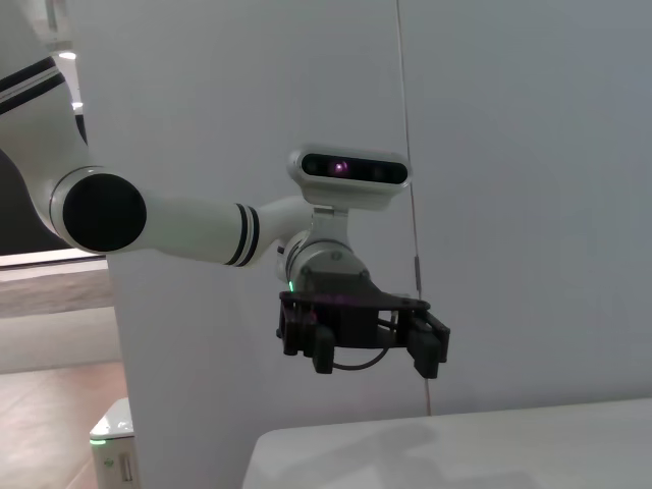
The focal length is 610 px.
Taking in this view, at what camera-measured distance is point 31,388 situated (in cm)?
358.0

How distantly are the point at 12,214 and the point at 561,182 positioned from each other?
4.71 meters

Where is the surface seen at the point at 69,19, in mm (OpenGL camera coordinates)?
(-323, 278, -766)

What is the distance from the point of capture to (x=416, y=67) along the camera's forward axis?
765 millimetres

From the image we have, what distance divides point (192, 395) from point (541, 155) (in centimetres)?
54.0

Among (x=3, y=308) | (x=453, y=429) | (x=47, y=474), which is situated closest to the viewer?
(x=453, y=429)

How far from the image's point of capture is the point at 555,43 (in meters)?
0.76

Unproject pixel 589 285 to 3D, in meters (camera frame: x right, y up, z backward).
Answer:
(0.328, -0.051, -0.795)

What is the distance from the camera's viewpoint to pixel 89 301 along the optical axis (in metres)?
4.65

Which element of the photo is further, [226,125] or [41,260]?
[41,260]

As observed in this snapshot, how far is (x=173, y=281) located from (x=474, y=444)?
0.42 m

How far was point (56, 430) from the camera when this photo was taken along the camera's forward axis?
2.87 m

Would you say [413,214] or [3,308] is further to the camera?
[3,308]

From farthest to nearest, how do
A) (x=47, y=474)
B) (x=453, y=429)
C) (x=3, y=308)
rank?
(x=3, y=308)
(x=47, y=474)
(x=453, y=429)

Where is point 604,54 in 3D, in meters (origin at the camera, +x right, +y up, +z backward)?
(0.332, 0.234, -0.761)

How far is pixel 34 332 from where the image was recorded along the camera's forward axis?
4391mm

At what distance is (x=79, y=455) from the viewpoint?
2.54 meters

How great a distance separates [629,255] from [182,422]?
0.61 m

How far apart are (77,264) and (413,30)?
4687mm

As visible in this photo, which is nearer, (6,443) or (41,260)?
(6,443)

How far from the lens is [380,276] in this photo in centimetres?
79.0

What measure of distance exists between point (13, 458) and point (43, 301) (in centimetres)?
223.9

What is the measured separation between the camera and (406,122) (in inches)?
30.57
